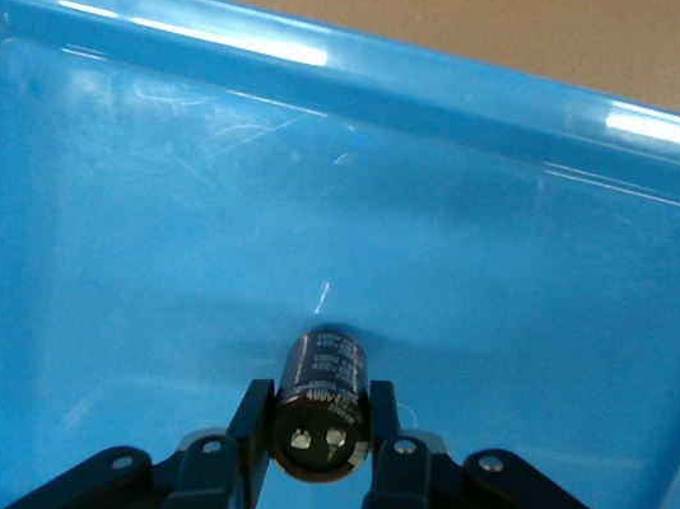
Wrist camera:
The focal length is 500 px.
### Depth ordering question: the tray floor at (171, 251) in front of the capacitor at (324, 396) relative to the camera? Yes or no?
no

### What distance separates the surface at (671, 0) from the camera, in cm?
approx. 15.3 centimetres

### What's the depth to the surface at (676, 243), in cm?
approx. 17.2 centimetres

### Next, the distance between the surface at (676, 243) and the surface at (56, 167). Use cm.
approx. 22.5 centimetres

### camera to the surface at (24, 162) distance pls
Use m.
approx. 0.180 metres

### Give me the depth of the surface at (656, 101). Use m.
approx. 0.161 metres

